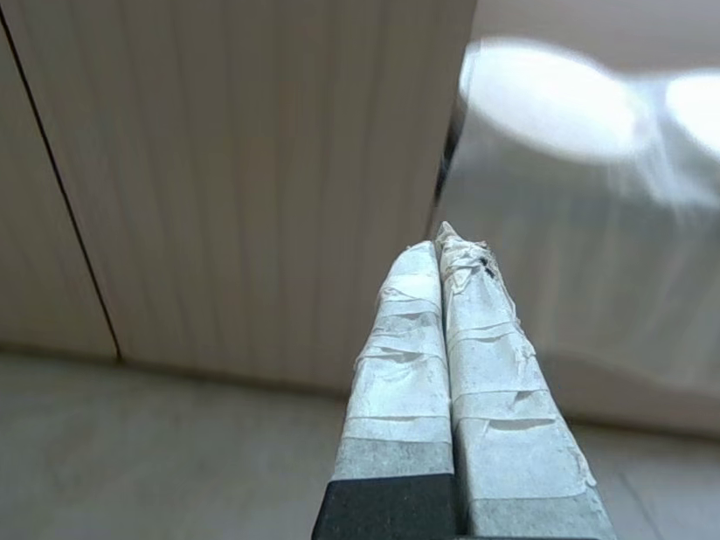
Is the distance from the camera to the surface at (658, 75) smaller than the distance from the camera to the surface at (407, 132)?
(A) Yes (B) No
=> B
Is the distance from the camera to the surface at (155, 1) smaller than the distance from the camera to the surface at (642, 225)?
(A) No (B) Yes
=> B
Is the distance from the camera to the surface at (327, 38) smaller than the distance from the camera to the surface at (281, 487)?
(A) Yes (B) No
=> A
